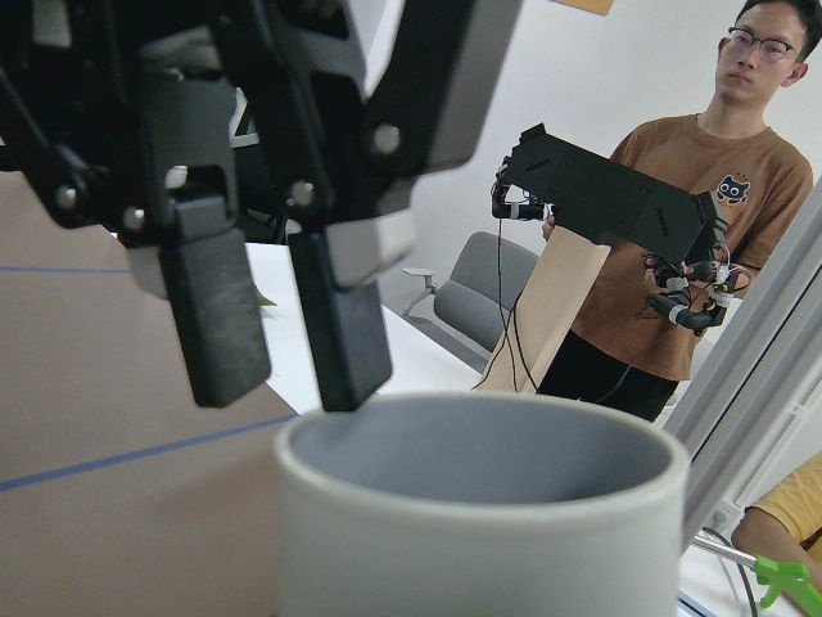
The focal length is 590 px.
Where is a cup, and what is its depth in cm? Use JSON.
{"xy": [509, 465], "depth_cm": 16.1}
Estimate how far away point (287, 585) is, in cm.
12.3
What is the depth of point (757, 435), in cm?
43.0
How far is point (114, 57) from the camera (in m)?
0.158
